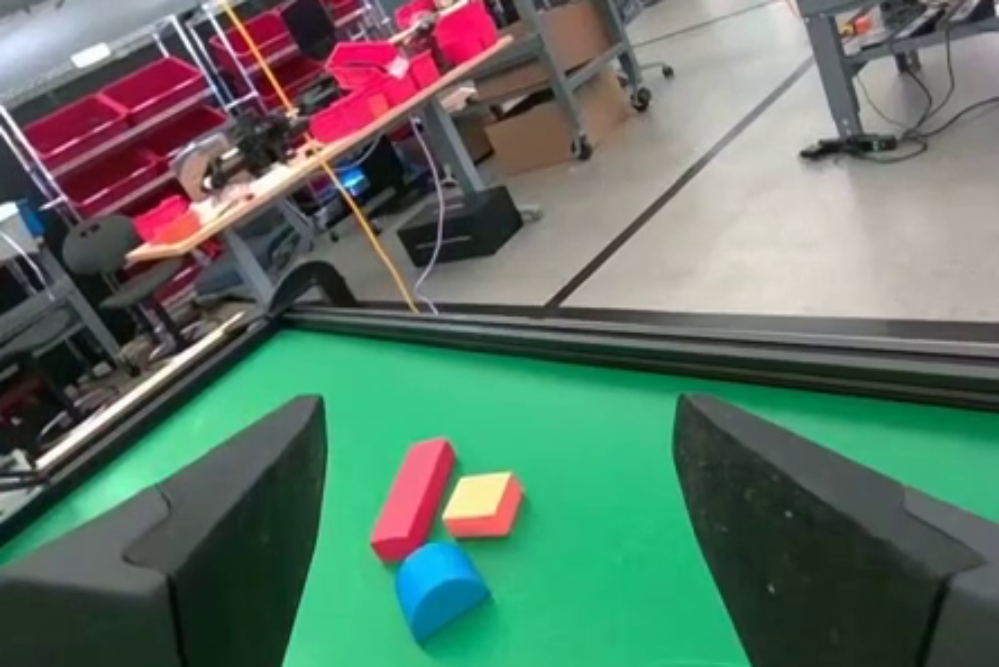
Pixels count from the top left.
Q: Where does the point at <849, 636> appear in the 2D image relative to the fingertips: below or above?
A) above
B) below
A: B
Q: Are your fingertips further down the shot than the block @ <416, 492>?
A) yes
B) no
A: B
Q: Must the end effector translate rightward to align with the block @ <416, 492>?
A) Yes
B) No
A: B
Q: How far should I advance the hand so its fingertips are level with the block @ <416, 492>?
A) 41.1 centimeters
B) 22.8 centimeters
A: B
